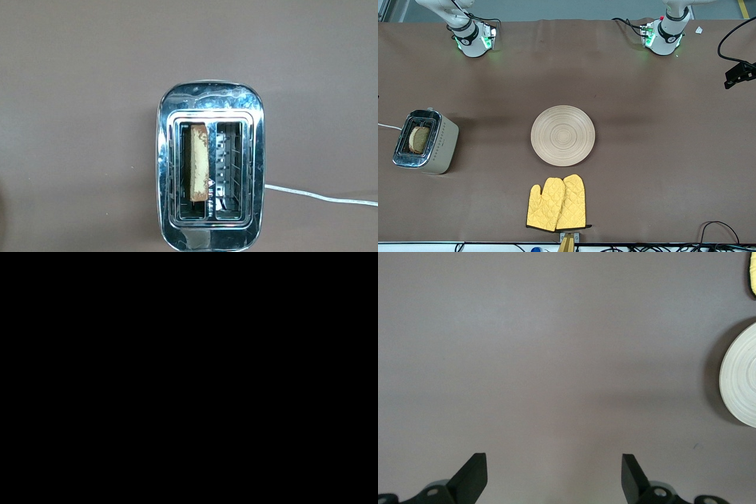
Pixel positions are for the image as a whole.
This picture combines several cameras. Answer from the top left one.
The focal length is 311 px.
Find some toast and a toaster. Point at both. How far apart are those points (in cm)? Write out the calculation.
Toast: pixel (200, 162), depth ~ 42.3 cm
Toaster: pixel (211, 100), depth ~ 42.2 cm
Gap across the image ~ 8.6 cm
Depth gap = 42.3 - 42.2 = 0.1 cm
Straight-line distance = sqrt(gap across the image**2 + depth gap**2) = sqrt(8.6**2 + 0.1**2) = 8.6 cm
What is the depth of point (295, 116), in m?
0.608
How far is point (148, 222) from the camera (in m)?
0.631
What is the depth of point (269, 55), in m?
0.594
